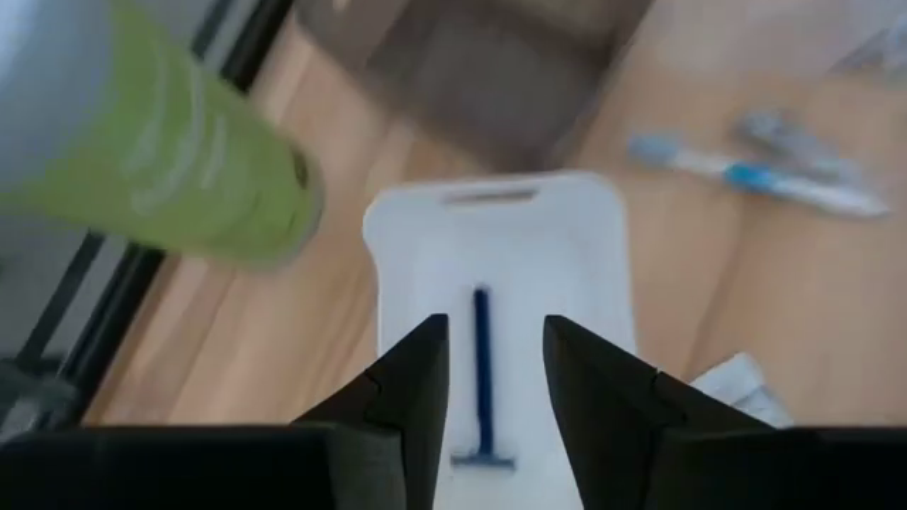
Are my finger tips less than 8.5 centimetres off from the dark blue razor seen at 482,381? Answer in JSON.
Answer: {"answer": false}
